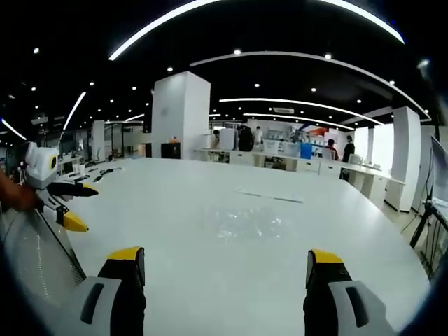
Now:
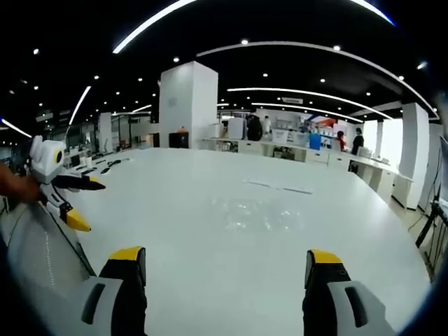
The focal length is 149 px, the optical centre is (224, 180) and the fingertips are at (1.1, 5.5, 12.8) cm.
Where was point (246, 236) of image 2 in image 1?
[238, 244]
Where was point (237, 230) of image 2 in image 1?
[229, 239]
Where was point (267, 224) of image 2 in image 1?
[258, 232]
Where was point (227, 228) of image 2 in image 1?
[220, 236]
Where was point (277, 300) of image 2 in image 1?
[271, 305]
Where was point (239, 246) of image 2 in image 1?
[231, 253]
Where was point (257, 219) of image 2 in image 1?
[249, 227]
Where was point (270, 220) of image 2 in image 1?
[262, 229]
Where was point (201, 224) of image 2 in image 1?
[194, 232]
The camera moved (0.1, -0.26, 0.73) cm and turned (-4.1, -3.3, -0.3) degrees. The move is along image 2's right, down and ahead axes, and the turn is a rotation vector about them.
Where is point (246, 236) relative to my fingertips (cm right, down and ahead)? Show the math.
In image 1: (238, 244)
Lens distortion: small
Without the rotation = (238, 244) rotated by (4.1, 3.3, 0.3) degrees = (246, 232)
Parallax in y = 232 - 236 = -4 px, too small to triangulate
Depth ~ 30.0 cm
Right of the camera ~ 4.7 cm
Down from the camera ~ 12.0 cm
Offset = (right, down, depth) - fingertips = (4.7, 12.0, 30.0) - (1.1, 5.5, 12.8) = (3.6, 6.5, 17.2) cm
Between the fingers? no
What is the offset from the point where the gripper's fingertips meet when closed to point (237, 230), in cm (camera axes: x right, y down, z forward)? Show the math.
In image 1: (229, 239)
Lens distortion: small
Without the rotation = (229, 239) rotated by (4.1, 3.3, 0.3) degrees = (237, 227)
Parallax in y = 227 - 230 = -3 px, too small to triangulate
Depth ~ 32.1 cm
Right of the camera ~ 3.1 cm
Down from the camera ~ 11.3 cm
Offset = (right, down, depth) - fingertips = (3.1, 11.3, 32.1) - (1.1, 5.5, 12.8) = (2.0, 5.8, 19.3) cm
Between the fingers? no
